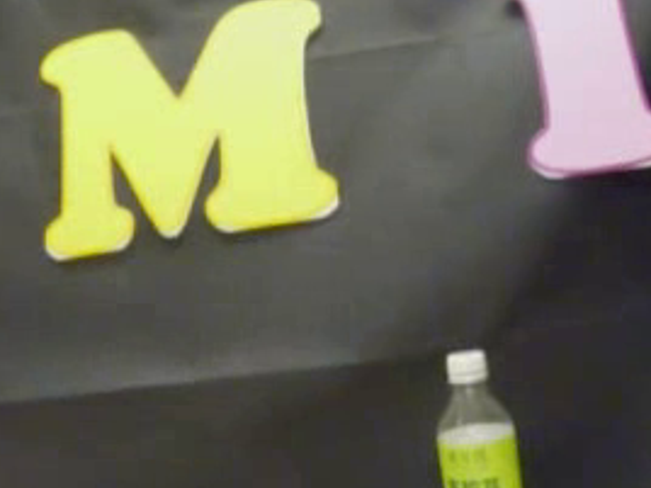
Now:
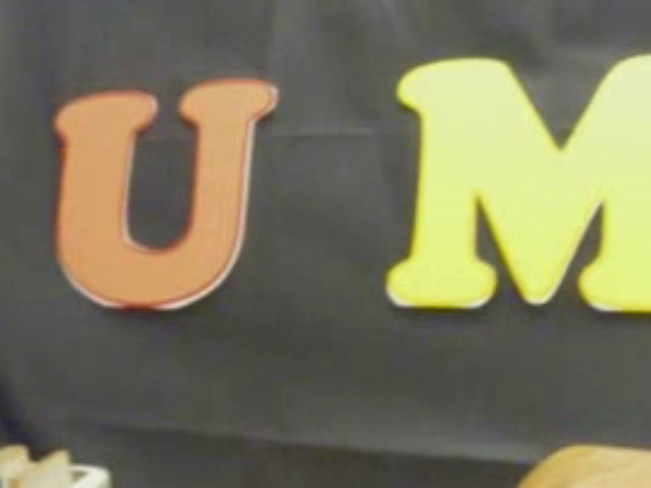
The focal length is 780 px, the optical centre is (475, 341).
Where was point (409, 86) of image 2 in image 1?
[50, 65]
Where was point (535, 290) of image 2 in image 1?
[168, 224]
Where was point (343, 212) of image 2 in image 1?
[5, 186]
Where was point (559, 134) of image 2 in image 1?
[177, 84]
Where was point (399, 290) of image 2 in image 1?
[55, 246]
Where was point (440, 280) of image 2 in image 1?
[88, 230]
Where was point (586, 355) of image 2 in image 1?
[223, 276]
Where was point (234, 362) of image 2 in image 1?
out of view
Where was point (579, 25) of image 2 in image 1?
out of view
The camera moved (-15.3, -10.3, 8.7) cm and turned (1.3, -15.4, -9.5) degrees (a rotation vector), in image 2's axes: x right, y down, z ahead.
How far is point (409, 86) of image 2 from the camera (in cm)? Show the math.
Same point in image 1: (50, 65)
Lens distortion: too large to triangulate
Depth ≈ 82.1 cm
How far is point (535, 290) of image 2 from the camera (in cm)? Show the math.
Same point in image 1: (168, 224)
Lens distortion: too large to triangulate
Depth ≈ 79.5 cm
